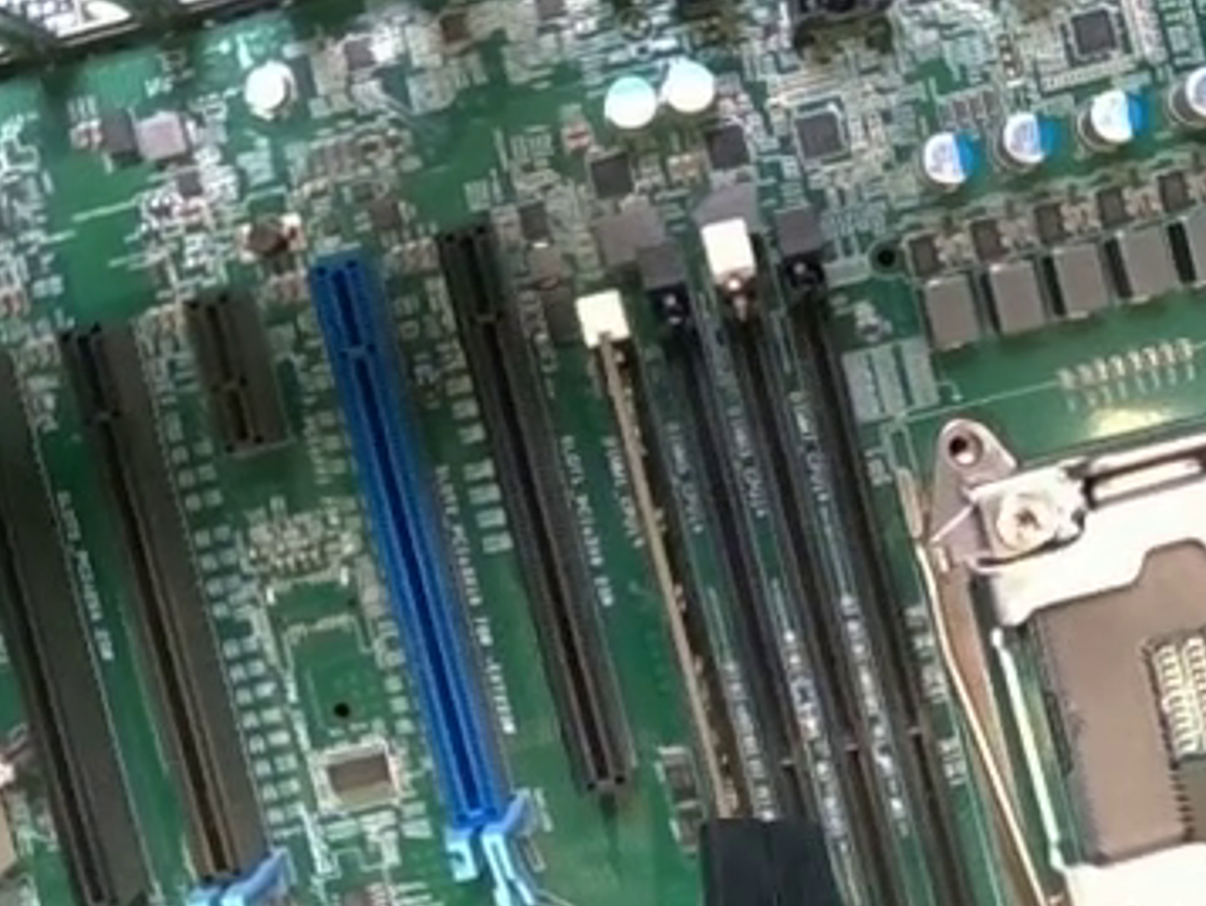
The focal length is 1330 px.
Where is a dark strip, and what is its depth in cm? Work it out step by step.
Pixel: (177, 640)
Edges: (94, 324), (236, 874)
Span in the image = √((236 − 94)² + (874 − 324)²) = 568 px
Actual span ≈ 8.9 cm
Depth = focal length × actual span / span in the image = 1330 × 8.9 / 568 = 20.8 cm
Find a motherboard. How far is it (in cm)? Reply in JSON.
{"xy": [528, 410], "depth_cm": 20.8}
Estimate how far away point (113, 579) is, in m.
0.21
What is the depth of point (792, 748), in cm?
21.2
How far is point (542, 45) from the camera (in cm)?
21.3
